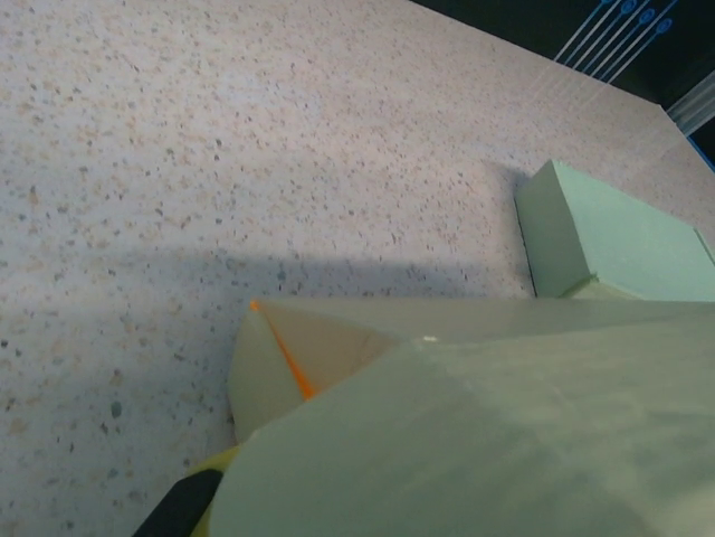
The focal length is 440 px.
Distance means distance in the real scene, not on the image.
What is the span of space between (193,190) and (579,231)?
218mm

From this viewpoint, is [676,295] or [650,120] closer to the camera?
[676,295]

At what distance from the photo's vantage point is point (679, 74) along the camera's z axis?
2.020 feet

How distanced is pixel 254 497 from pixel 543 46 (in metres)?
0.614

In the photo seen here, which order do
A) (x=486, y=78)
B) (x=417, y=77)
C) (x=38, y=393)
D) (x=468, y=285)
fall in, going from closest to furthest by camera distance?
(x=38, y=393)
(x=468, y=285)
(x=417, y=77)
(x=486, y=78)

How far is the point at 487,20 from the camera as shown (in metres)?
0.489

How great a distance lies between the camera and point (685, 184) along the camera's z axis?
51.9 cm

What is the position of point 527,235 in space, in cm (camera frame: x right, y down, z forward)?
(11.8, -2.2, 30.0)

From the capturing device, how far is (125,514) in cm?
13.1

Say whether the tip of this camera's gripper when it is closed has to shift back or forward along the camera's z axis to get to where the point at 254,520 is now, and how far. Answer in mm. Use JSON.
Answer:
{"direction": "back", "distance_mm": 34}

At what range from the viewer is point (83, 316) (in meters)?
0.156

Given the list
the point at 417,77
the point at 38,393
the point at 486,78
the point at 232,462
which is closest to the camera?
the point at 232,462

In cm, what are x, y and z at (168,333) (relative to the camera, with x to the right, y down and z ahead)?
(-7.2, 2.5, 16.5)

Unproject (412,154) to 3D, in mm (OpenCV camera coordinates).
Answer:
(38, -78, 300)

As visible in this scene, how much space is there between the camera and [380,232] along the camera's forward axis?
24.6 cm

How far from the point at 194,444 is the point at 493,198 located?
0.253 m

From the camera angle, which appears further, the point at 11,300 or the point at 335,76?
the point at 335,76

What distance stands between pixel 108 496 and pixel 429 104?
326mm

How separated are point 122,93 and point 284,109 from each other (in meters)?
0.090

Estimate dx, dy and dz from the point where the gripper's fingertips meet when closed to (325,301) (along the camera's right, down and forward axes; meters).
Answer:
(-0.016, -0.019, 0.103)

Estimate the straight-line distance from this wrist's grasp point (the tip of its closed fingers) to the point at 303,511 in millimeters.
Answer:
37

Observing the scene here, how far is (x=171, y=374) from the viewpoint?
0.158 m

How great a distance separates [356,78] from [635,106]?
489 millimetres

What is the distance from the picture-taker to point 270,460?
6.9cm

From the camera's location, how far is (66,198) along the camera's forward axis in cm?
17.7

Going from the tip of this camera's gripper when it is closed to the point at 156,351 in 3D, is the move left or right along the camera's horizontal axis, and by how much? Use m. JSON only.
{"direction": "left", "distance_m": 0.075}
